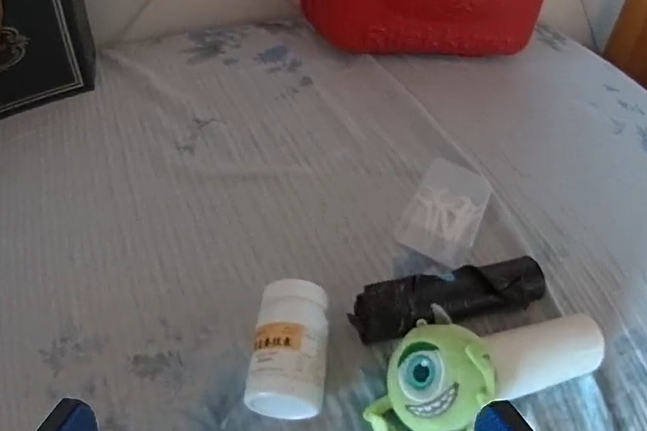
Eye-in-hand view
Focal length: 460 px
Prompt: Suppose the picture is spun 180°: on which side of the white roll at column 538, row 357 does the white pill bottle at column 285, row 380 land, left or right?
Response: right

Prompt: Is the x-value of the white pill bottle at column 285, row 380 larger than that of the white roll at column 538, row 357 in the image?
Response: no

